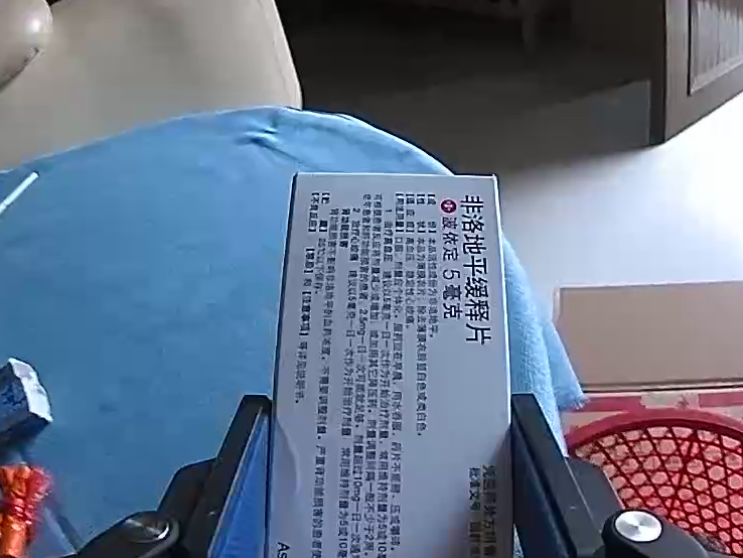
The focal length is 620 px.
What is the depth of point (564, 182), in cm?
146.6
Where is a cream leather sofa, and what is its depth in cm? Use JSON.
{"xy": [2, 65], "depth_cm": 70.7}
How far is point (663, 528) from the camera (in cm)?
7.4
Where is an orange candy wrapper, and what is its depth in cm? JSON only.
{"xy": [12, 514], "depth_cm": 32.0}
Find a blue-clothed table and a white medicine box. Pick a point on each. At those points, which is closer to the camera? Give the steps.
Blue-clothed table: pixel (143, 267), depth ≈ 52.8 cm
White medicine box: pixel (390, 398), depth ≈ 11.0 cm
Compare the depths: 11.0 < 52.8
Closer: white medicine box
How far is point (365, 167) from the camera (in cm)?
56.7
